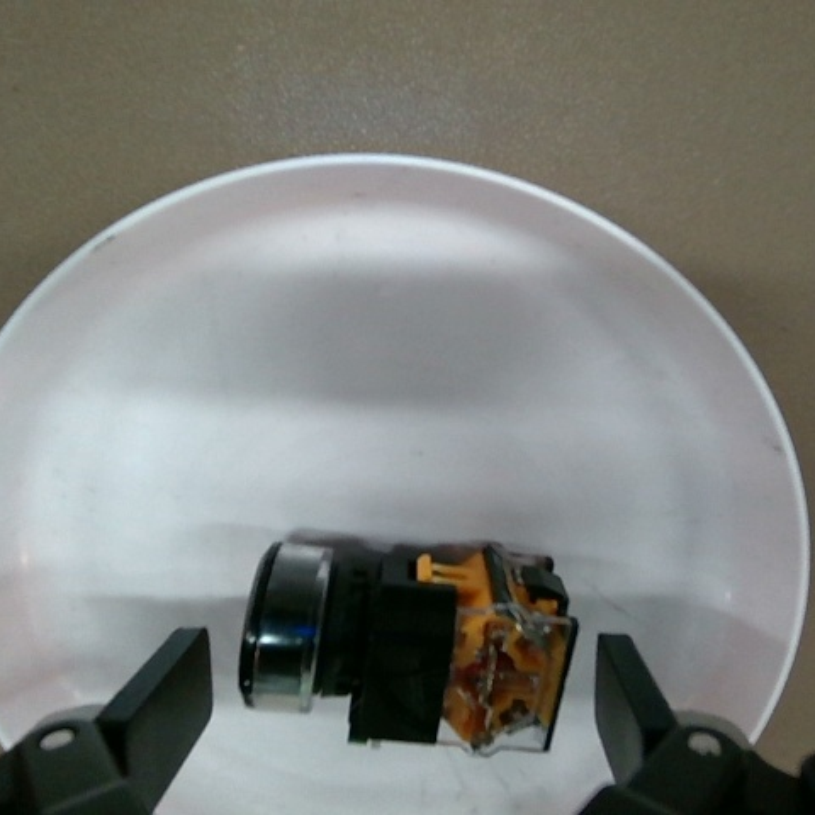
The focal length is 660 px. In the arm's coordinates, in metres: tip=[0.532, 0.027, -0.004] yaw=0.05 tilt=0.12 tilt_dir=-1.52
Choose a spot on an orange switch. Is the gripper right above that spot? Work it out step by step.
Orange switch: pixel (408, 644)
Spot straight below the gripper: (409, 649)
Offset right in the picture ≈ 0.002 m
Offset up in the picture ≈ 0.019 m
Picture right, in the arm's axes = (cos(yaw), sin(yaw)) = (cos(0.05), sin(0.05)) = (0.999, 0.050)
Picture up, in the arm's axes = (-sin(yaw), cos(yaw)) = (-0.050, 0.999)
Move = offset right × picture right + offset up × picture up = 0.002 × (0.999, 0.050) + 0.019 × (-0.050, 0.999) = (0.001, 0.019) m
Target = tip + move = (0.532, 0.027) + (0.001, 0.019) = (0.533, 0.046) m
Length of the move = √(0.001² + 0.019²) = 0.019 m
Lined up (within 0.02 m)? 0.019 < 0.02, so yes
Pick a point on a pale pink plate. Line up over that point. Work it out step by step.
Pale pink plate: pixel (365, 372)
Spot straight below the gripper: (409, 649)
Offset right in the picture ≈ -0.007 m
Offset up in the picture ≈ 0.071 m
Picture right, in the arm's axes = (cos(yaw), sin(yaw)) = (cos(0.05), sin(0.05)) = (0.999, 0.050)
Picture up, in the arm's axes = (-sin(yaw), cos(yaw)) = (-0.050, 0.999)
Move = offset right × picture right + offset up × picture up = -0.007 × (0.999, 0.050) + 0.071 × (-0.050, 0.999) = (-0.011, 0.071) m
Target = tip + move = (0.532, 0.027) + (-0.011, 0.071) = (0.521, 0.098) m
Length of the move = √((-0.011)² + 0.071²) = 0.072 m
Lined up before moving (within 0.02 m)? 0.072 ≥ 0.02, so no
